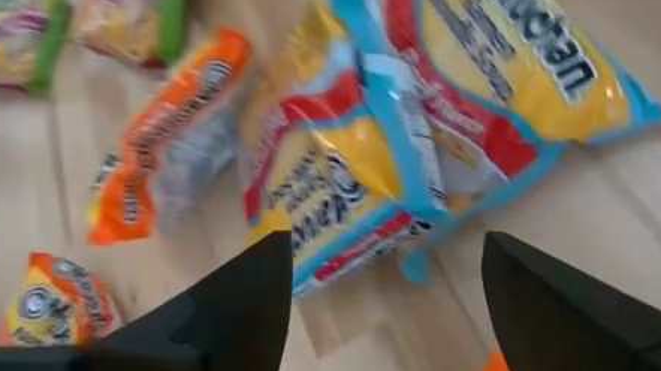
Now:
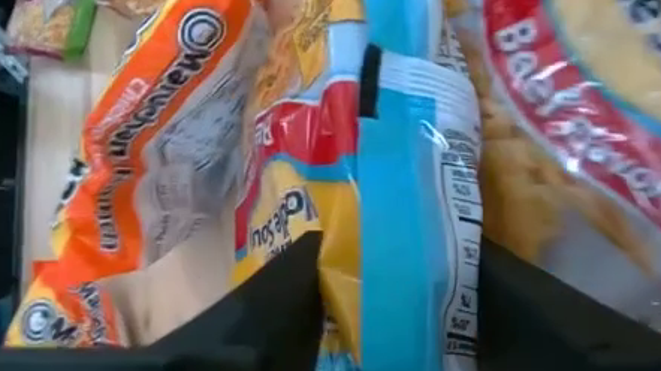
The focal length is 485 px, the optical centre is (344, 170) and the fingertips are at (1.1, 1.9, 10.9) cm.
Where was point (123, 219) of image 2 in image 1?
[142, 199]
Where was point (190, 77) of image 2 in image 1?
[203, 104]
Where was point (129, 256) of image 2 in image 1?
[144, 227]
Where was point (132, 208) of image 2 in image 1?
[148, 193]
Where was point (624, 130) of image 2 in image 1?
[461, 102]
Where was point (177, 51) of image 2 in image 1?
[197, 87]
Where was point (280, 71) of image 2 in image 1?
[279, 82]
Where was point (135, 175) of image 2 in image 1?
[152, 170]
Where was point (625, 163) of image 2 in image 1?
[462, 118]
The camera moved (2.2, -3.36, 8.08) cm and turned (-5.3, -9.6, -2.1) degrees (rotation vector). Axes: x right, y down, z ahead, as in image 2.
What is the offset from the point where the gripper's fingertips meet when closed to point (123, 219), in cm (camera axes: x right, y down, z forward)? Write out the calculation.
Same point in image 1: (142, 199)
Lens distortion: small
With the camera's turn undone = (142, 199) rotated by (5.3, 9.6, 2.1) degrees = (232, 148)
Disparity in x = 232 - 123 = 109 px
Pixels from centre = 232 - 344 = -112 px
Depth = (focal length × move right - pixels from centre × move ahead) / disparity = (485 × 2.2 - (-112) × 8.08) / 109 = (1067 - (-904.96)) / 109 = 1971.96 / 109 = 18.1 cm
Right of the camera = (x - centre x) × depth / focal length = (123 - 344) × 18.1 / 485 = -8.2 cm
Down from the camera = (y - centre y) × depth / focal length = (219 - 170) × 18.1 / 485 = 1.8 cm
From the fingertips = (right, down, depth) - fingertips = (-8.2, 1.8, 18.1) - (1.1, 1.9, 10.9) = (-9.3, -0.1, 7.2) cm
Between the fingers? no
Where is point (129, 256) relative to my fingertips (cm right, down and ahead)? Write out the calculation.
Same point in image 1: (144, 227)
Lens distortion: small
With the camera's turn undone = (144, 227) rotated by (5.3, 9.6, 2.1) degrees = (234, 175)
Disparity in x = 234 - 129 = 105 px
Pixels from centre = 234 - 344 = -110 px
Depth = (focal length × move right - pixels from centre × move ahead) / disparity = (485 × 2.2 - (-110) × 8.08) / 105 = (1067 - (-888.8)) / 105 = 1955.8 / 105 = 18.6 cm
Right of the camera = (x - centre x) × depth / focal length = (129 - 344) × 18.6 / 485 = -8.2 cm
Down from the camera = (y - centre y) × depth / focal length = (256 - 170) × 18.6 / 485 = 3.3 cm
From the fingertips = (right, down, depth) - fingertips = (-8.2, 3.3, 18.6) - (1.1, 1.9, 10.9) = (-9.3, 1.4, 7.7) cm
Between the fingers? no
